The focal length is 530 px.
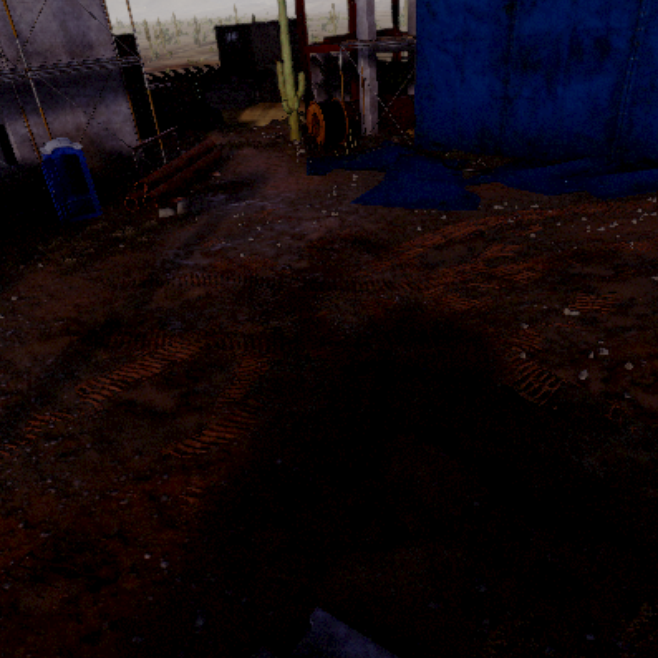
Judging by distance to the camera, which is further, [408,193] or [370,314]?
[408,193]

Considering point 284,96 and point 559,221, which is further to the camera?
point 284,96

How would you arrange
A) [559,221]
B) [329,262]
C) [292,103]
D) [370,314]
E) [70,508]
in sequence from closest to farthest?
[70,508]
[370,314]
[329,262]
[559,221]
[292,103]

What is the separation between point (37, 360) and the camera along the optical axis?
33.0 feet

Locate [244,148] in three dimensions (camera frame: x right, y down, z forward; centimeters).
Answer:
(-407, -864, 2611)

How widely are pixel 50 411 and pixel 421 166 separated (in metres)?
15.8

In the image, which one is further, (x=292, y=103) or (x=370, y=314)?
(x=292, y=103)

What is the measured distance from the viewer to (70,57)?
19394mm

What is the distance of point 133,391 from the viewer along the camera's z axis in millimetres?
8921

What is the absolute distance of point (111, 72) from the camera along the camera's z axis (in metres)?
20.6

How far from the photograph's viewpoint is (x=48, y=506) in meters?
6.74

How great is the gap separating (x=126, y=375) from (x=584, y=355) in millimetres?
7809

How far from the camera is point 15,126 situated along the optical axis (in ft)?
61.1

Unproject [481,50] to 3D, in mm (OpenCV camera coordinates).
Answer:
(5542, -10069, 19870)

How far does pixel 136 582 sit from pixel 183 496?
1.29 meters

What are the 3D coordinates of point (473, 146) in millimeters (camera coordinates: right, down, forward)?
(5742, -7213, 21547)

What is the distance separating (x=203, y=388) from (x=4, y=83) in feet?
50.7

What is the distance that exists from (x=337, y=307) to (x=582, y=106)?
13.1 m

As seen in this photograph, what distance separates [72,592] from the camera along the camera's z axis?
18.4 feet

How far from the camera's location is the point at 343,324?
10616 mm

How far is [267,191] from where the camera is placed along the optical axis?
1932 centimetres

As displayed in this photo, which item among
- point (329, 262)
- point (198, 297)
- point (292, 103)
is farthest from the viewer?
point (292, 103)

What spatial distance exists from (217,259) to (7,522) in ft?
28.3
